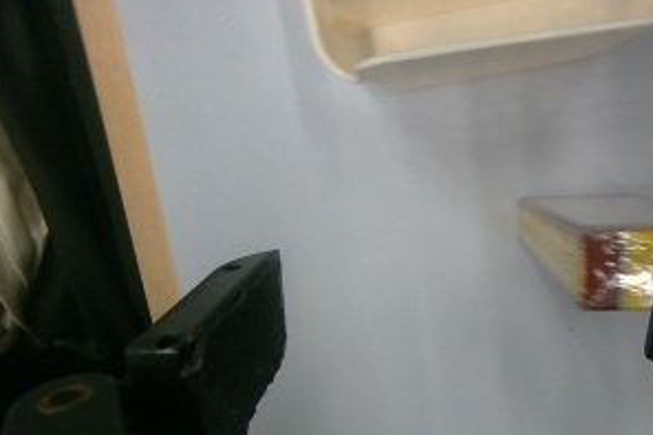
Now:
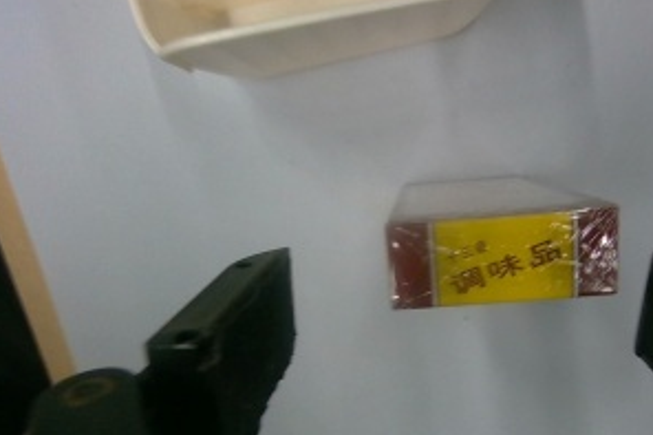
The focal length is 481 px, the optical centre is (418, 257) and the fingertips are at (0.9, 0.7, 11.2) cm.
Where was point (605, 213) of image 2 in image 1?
out of view
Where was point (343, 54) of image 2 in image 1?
[482, 73]
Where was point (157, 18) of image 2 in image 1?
[327, 34]
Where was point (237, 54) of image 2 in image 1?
[406, 70]
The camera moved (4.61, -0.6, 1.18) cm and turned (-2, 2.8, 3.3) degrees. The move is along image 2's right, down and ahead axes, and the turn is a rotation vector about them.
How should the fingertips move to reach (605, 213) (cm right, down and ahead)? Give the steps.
In image 1: out of view, so can't triangulate
Depth ≈ 11.9 cm
Right of the camera = (x − centre x) × depth / focal length = (605 − 418) × 11.9 / 481 = 4.6 cm
Down from the camera = (y − centre y) × depth / focal length = (213 − 257) × 11.9 / 481 = -1.1 cm
From the fingertips = (right, down, depth) − fingertips = (4.6, -1.1, 11.9) − (0.9, 0.7, 11.2) = (3.7, -1.8, 0.7) cm
Between the fingers? maybe
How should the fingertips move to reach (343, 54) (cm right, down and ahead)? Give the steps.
In image 1: (482, 73)
Lens distortion: small
With the camera's turn undone = (482, 73) rotated by (2, -2.8, -3.3) degrees = (448, 52)
Shift in x = 448 − 343 = 105 px
Pixels from centre = 448 − 418 = 30 px
Depth = (focal length × move right − pixels from centre × move ahead) / shift = (481 × 4.61 − 30 × 1.18) / 105 = (2217.41 − 35.4) / 105 = 2182.01 / 105 = 20.8 cm
Right of the camera = (x − centre x) × depth / focal length = (343 − 418) × 20.8 / 481 = -3.2 cm
Down from the camera = (y − centre y) × depth / focal length = (54 − 257) × 20.8 / 481 = -8.8 cm
From the fingertips = (right, down, depth) − fingertips = (-3.2, -8.8, 20.8) − (0.9, 0.7, 11.2) = (-4.1, -9.5, 9.6) cm
Between the fingers? no
